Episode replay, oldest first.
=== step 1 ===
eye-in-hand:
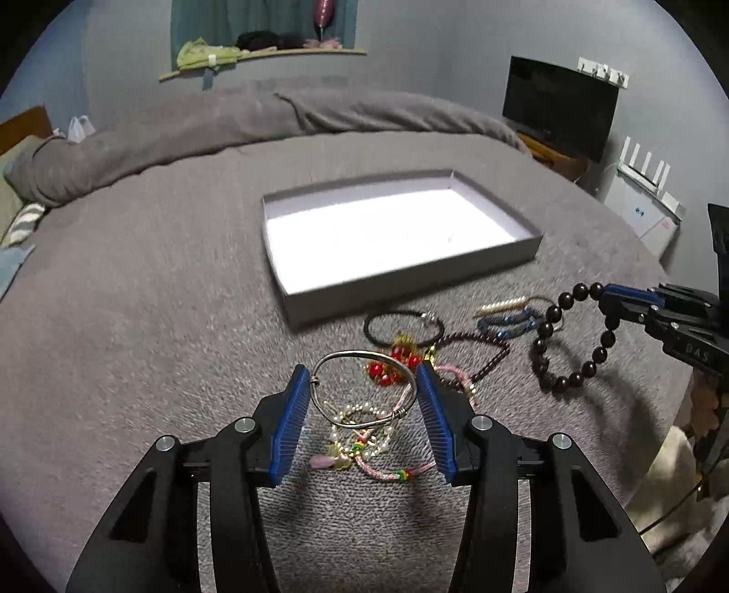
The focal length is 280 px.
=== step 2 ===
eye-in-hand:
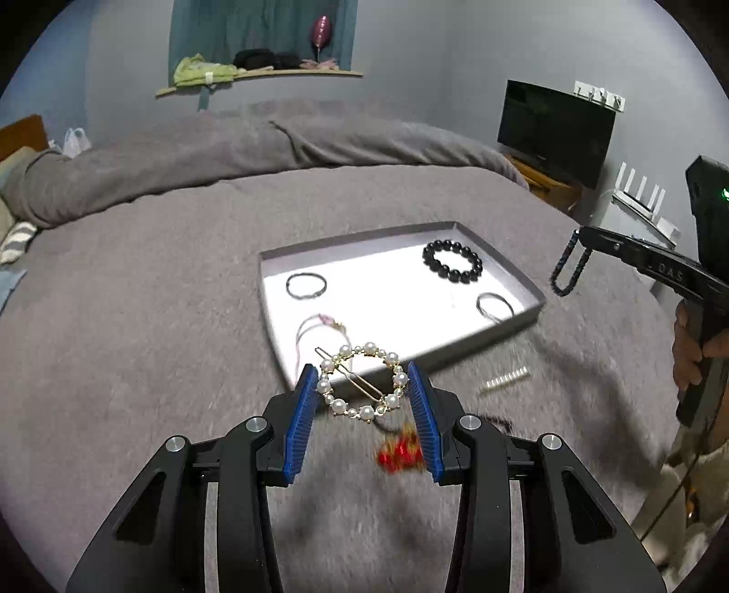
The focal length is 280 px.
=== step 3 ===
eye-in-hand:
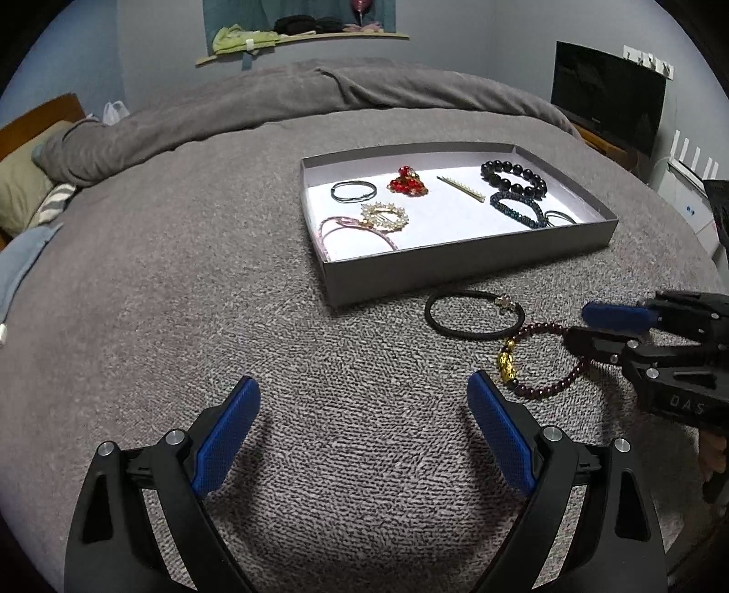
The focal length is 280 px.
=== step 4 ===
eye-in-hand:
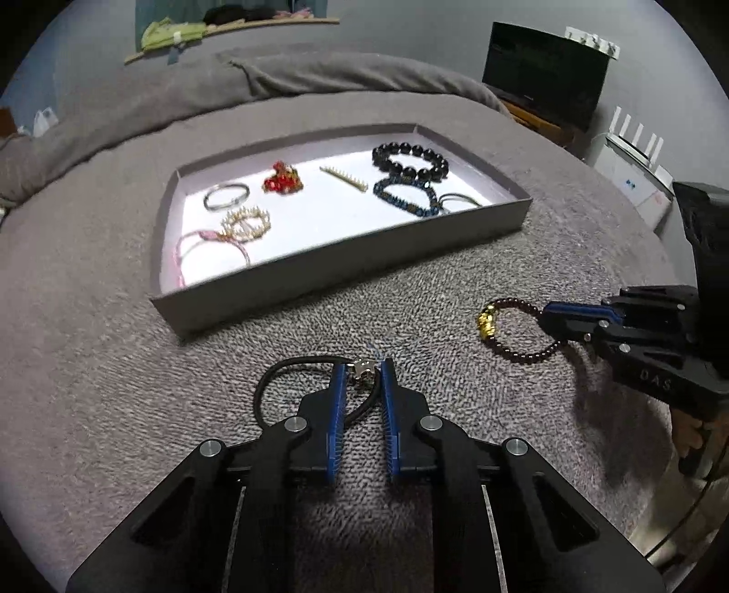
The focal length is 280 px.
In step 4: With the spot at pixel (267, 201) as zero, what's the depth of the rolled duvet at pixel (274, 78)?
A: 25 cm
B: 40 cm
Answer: A
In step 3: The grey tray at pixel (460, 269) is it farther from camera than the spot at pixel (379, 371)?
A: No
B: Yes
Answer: B
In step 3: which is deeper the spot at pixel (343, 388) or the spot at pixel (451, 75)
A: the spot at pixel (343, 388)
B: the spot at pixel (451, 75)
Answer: B
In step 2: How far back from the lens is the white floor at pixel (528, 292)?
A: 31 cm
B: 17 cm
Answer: A
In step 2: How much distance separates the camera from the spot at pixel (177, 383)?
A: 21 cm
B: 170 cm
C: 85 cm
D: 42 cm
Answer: A
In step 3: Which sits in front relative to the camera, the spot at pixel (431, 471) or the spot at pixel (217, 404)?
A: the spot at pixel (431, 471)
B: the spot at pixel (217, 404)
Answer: A
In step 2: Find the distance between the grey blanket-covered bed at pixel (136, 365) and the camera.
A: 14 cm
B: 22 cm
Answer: B
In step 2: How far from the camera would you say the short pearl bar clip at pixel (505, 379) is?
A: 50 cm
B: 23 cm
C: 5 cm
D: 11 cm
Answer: B
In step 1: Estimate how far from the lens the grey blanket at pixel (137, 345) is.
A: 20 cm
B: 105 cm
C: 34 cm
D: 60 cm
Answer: A
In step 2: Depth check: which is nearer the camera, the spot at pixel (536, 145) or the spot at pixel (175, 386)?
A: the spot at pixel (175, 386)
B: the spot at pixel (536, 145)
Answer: A
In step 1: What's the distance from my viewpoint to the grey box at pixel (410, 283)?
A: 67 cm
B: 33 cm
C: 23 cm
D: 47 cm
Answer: C
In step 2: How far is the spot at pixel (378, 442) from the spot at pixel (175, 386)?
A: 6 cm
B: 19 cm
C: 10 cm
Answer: B
